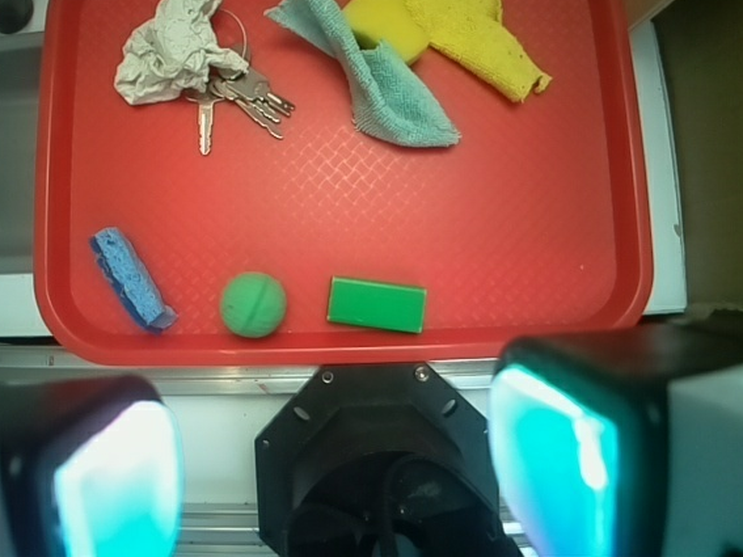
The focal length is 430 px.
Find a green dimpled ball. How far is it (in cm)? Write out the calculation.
Position in the image: (253, 304)
Endpoints: (253, 273), (253, 337)
Apparent span = 337 − 273 = 64 px
Actual span ≈ 3.9 cm
Depth = focal length × actual span / apparent span = 430 × 3.9 / 64 = 26.2 cm
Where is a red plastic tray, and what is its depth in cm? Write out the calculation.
Position in the image: (334, 347)
Endpoints: (38, 147), (641, 147)
Apparent span = 641 − 38 = 603 px
Actual span ≈ 40.1 cm
Depth = focal length × actual span / apparent span = 430 × 40.1 / 603 = 28.6 cm
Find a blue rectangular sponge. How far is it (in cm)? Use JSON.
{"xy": [131, 278], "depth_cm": 26.4}
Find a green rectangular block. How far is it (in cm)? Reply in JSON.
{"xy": [376, 304], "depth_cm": 26.8}
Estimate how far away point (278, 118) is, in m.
0.288
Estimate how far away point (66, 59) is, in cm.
29.0
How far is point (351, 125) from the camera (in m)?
0.289
